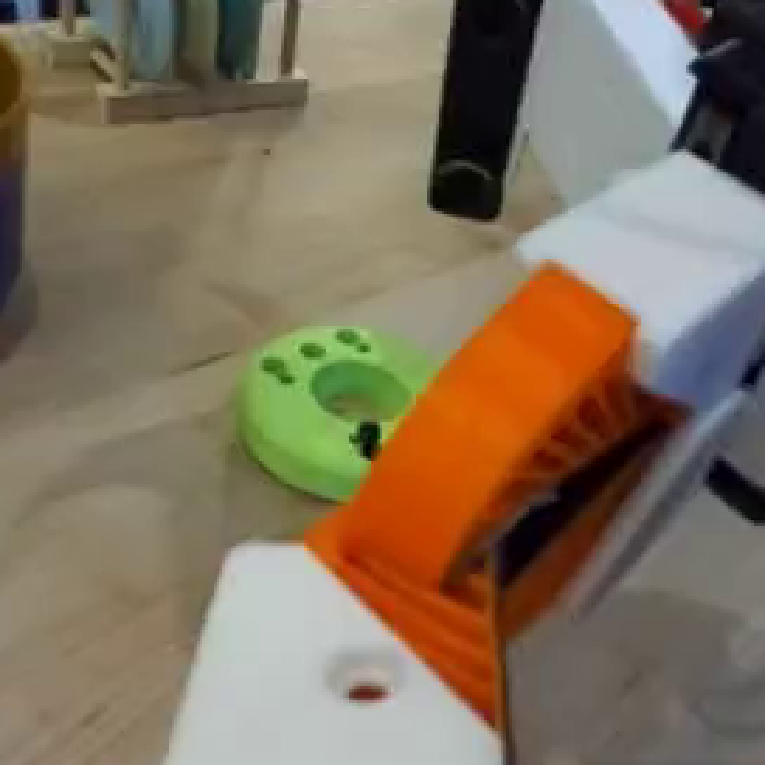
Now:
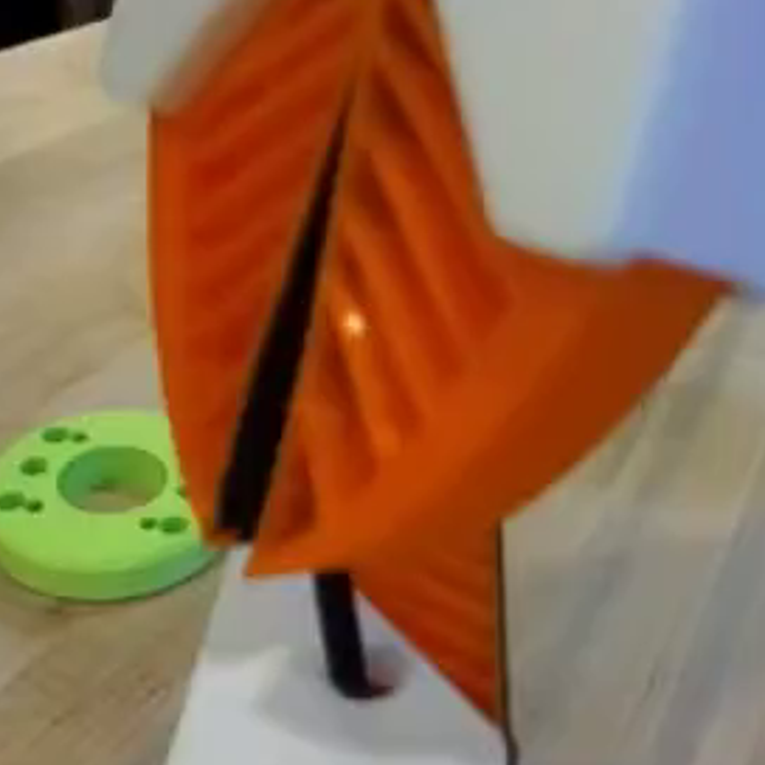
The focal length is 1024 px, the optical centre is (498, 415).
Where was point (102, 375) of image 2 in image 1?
[385, 298]
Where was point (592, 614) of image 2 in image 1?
out of view
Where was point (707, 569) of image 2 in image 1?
out of view
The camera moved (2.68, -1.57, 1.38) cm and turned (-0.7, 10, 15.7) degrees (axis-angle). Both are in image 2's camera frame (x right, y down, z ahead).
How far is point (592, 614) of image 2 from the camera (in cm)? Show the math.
In image 1: out of view, so can't triangulate
Estimated depth ~ 38.4 cm
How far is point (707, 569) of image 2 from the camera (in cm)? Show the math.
In image 1: out of view, so can't triangulate
Estimated depth ~ 41.4 cm
